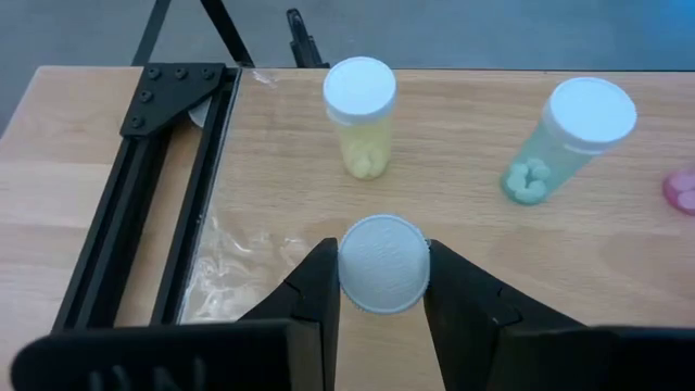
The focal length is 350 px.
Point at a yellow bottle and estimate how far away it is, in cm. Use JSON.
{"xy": [361, 106], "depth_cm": 12.5}
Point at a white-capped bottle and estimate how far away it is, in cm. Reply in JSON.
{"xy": [382, 264], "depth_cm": 9.9}
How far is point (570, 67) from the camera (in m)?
1.232
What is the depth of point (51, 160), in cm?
25.3
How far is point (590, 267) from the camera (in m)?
0.156
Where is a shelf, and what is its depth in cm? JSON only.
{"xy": [456, 186], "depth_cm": 17.5}
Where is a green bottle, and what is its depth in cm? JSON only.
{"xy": [565, 138], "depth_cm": 11.6}
